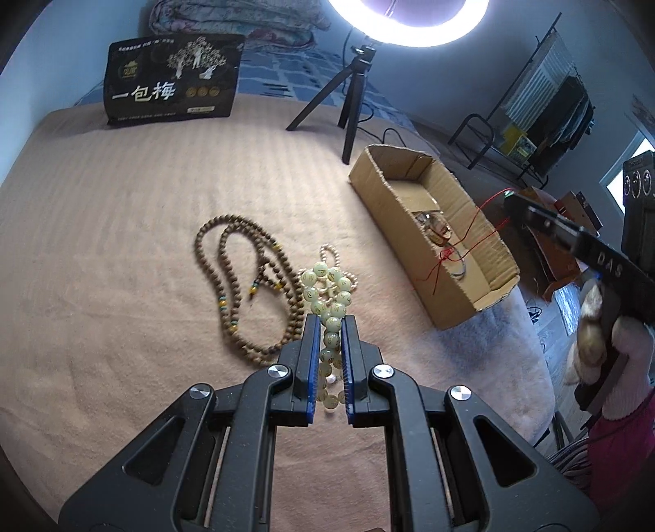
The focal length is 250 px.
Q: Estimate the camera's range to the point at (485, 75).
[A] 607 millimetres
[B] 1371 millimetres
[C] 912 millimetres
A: B
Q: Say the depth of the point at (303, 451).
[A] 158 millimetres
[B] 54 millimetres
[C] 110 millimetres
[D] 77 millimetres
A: A
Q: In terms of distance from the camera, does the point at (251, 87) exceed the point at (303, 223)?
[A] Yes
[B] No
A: A
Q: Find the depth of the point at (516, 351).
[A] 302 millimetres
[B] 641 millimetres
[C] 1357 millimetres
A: A
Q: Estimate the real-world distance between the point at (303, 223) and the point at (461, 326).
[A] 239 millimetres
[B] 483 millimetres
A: A
